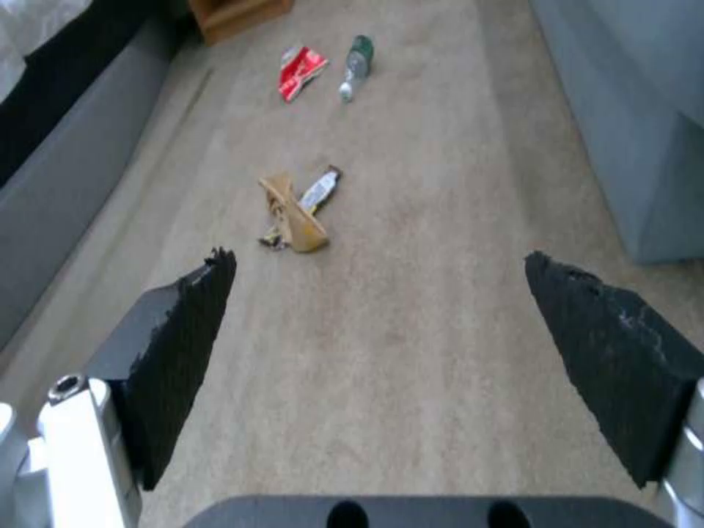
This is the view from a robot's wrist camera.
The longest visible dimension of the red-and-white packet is 6 in.
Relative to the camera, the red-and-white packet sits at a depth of 42 in.
